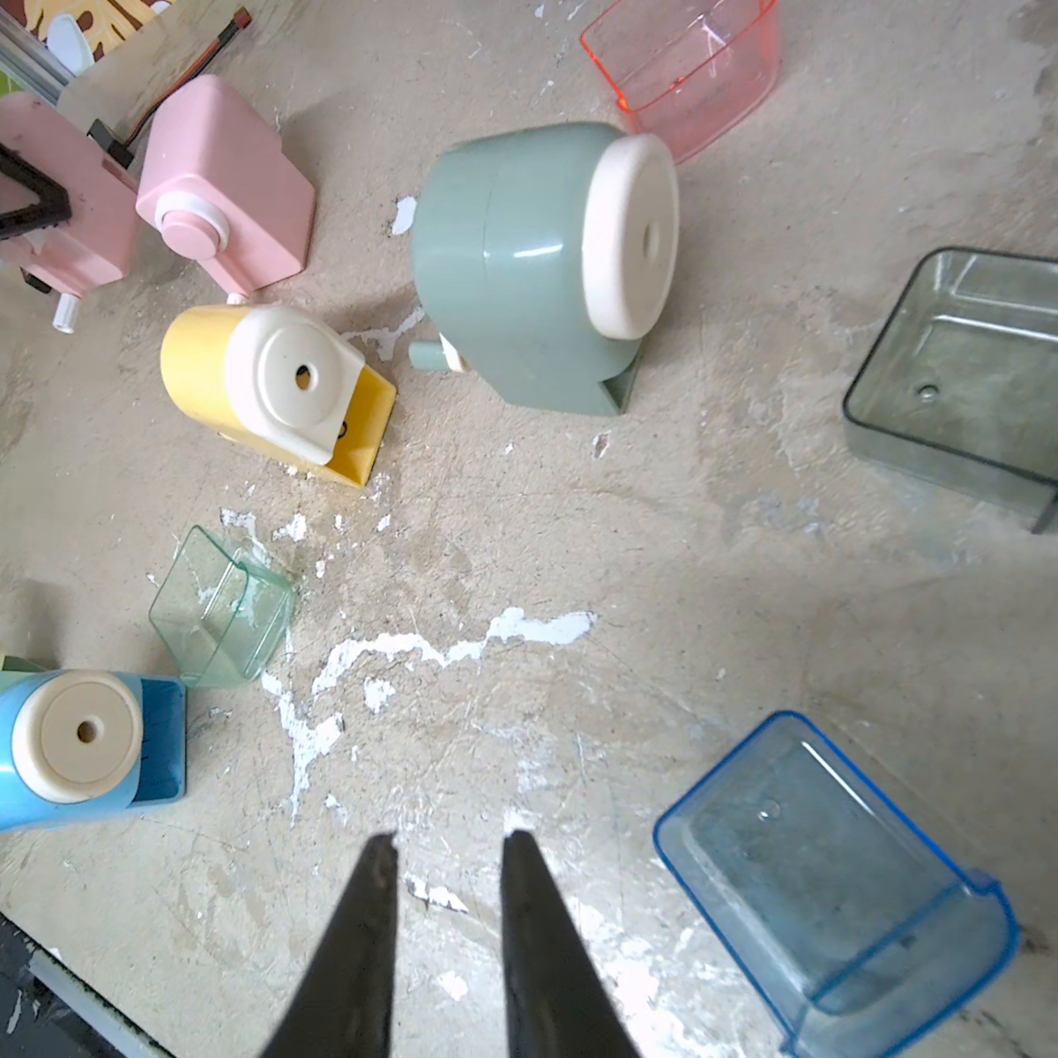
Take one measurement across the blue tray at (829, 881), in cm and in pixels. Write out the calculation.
Real size: about 5.8 cm
Edges: (745, 975), (911, 821)
Size in the image = sqrt((911 - 745)^2 + (975 - 821)^2) = 226 px
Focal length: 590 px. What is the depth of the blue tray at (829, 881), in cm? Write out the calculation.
Distance from the camera = focal length * real size / size in the image = 590 * 5.8 / 226 = 15.1 cm
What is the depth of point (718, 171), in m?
0.23
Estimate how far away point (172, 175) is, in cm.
29.0
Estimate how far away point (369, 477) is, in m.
0.28
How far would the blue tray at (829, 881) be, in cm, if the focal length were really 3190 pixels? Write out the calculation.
Distance from the camera = focal length * real size / size in the image = 3190 * 5.8 / 226 = 81.9 cm
